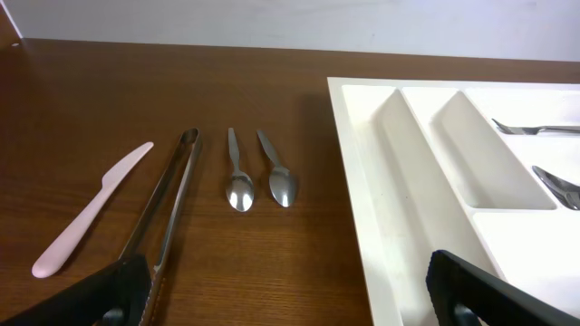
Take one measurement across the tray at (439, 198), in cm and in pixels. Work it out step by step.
True span ≈ 17.6 cm
Opposite edges: (351, 201), (557, 201)
Span in the image = 557 - 351 = 206 px
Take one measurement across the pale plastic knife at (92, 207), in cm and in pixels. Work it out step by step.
True span ≈ 16.6 cm
Opposite edges: (37, 277), (143, 144)
Span in the image = sqrt((143 - 37)^2 + (277 - 144)^2) = 170 px
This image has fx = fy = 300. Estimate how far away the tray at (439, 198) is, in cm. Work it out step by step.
Depth = focal length * true span / span in the image = 300 * 17.6 / 206 = 25.6 cm
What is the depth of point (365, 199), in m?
0.245
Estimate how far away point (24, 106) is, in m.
0.406
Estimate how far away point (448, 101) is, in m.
0.388
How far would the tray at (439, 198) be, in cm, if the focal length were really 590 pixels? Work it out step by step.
Depth = focal length * true span / span in the image = 590 * 17.6 / 206 = 50.4 cm
